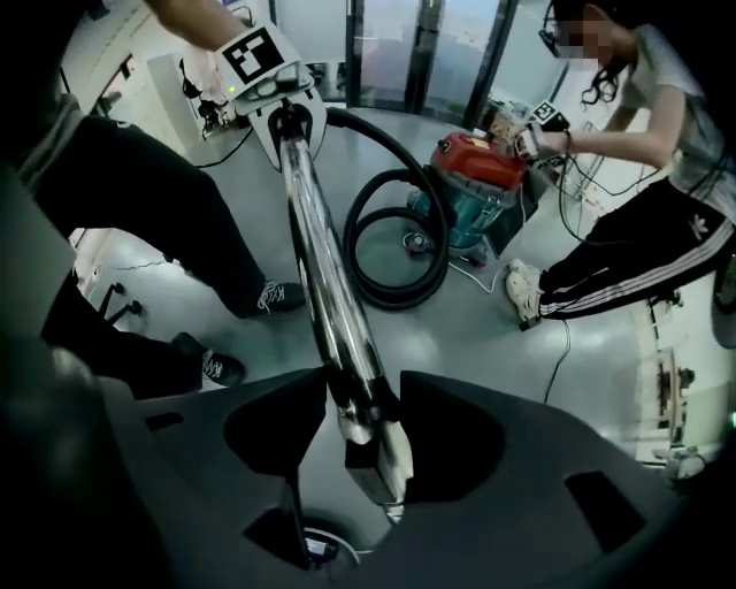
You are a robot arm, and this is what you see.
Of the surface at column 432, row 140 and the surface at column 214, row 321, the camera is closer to the surface at column 214, row 321.
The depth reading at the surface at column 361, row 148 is 45 inches.
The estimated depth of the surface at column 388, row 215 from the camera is 28 inches.
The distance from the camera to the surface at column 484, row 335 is 23 inches.
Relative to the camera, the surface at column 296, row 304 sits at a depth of 23 inches.
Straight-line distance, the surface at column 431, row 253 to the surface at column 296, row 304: 23 inches.
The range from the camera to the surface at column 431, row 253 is 28 inches.
